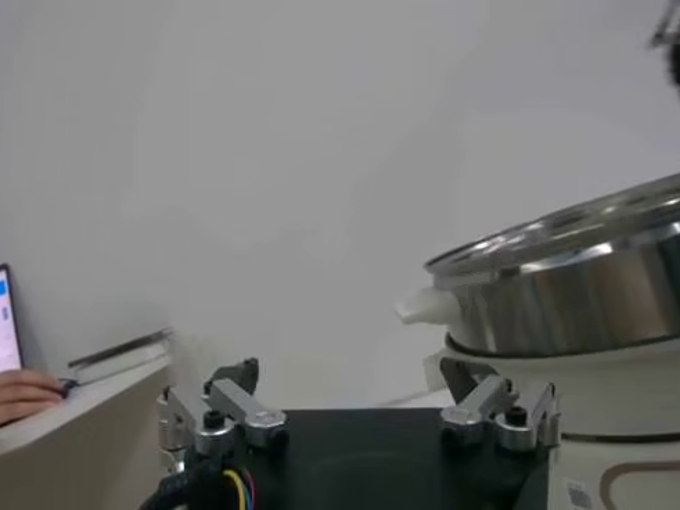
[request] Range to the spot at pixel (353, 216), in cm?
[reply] around 68.8 centimetres
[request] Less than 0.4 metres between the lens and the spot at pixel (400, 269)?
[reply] no
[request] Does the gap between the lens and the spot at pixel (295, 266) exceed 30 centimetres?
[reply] yes
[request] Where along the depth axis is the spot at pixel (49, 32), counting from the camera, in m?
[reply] around 0.666 metres
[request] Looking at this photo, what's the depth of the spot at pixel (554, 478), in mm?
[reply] around 286 millimetres
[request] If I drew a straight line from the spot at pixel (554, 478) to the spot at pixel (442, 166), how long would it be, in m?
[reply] around 0.491 metres
